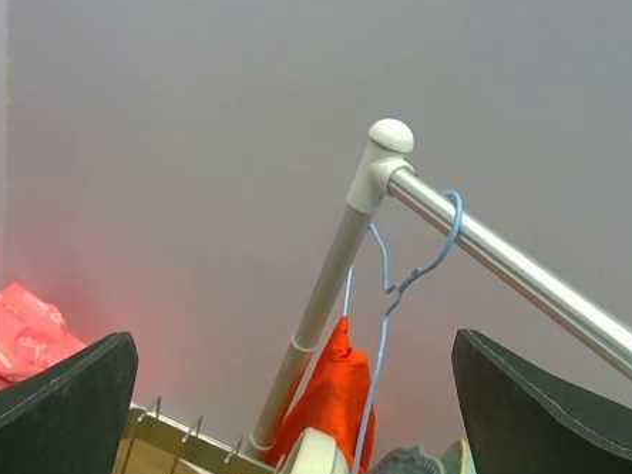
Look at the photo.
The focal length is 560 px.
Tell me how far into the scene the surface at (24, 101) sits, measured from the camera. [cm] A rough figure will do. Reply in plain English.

The distance between the lens and the surface at (24, 101) is 75 centimetres.

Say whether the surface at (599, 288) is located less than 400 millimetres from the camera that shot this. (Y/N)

N

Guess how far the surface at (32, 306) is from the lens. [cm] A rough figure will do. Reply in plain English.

From the lens, the surface at (32, 306) is about 75 centimetres away.

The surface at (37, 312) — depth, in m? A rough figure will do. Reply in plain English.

The surface at (37, 312) is at a depth of 0.74 metres.

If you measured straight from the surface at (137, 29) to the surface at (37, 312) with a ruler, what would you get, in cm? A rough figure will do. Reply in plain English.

Between the surface at (137, 29) and the surface at (37, 312), the distance is 39 centimetres.

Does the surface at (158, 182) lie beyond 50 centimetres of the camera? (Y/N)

Y

